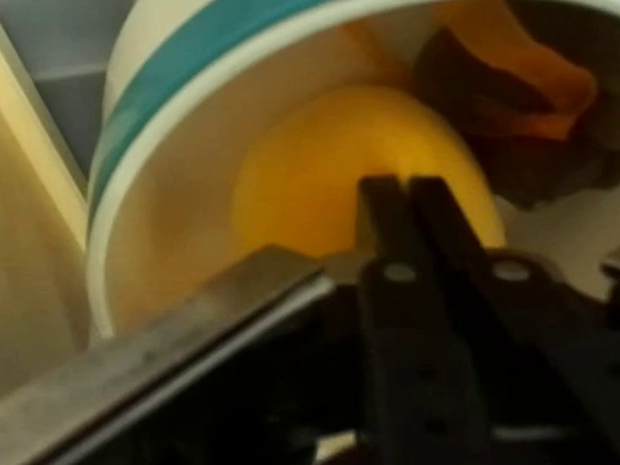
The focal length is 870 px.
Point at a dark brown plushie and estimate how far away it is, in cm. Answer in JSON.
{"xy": [540, 166], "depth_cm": 19.2}
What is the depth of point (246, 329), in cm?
11.2
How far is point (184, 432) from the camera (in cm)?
9.7
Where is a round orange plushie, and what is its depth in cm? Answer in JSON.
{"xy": [307, 161], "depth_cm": 17.8}
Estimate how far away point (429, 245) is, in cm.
14.3
